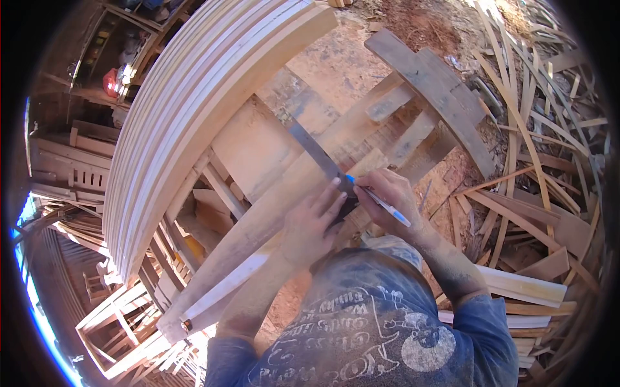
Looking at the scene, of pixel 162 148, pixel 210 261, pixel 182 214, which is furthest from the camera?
pixel 182 214

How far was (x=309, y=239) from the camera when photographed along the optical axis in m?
0.346

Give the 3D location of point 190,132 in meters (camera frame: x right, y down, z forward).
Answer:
(-0.349, -0.188, 0.450)

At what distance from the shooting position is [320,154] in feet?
1.181

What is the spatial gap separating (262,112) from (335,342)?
57.0 centimetres

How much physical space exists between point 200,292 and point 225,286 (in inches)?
13.32

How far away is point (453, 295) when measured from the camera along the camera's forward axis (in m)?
0.285

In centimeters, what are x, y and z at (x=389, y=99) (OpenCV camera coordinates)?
(15.5, -21.1, 35.8)

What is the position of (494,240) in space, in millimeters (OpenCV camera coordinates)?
(1251, 283, 936)

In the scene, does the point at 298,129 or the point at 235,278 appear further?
the point at 235,278

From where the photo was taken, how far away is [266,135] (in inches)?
20.97

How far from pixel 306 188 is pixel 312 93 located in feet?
0.801

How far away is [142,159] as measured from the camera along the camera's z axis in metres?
0.551

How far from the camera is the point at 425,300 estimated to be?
0.296 meters

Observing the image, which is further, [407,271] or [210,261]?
[210,261]

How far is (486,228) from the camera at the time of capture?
944 millimetres

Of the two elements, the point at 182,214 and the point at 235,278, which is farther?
the point at 182,214

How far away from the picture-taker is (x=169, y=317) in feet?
2.874

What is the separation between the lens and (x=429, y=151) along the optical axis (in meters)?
0.383

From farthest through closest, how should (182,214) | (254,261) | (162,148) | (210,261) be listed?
1. (182,214)
2. (210,261)
3. (162,148)
4. (254,261)

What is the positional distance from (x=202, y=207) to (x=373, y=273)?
3.395ft

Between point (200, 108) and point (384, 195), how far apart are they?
0.507m

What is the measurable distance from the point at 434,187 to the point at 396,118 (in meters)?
0.953
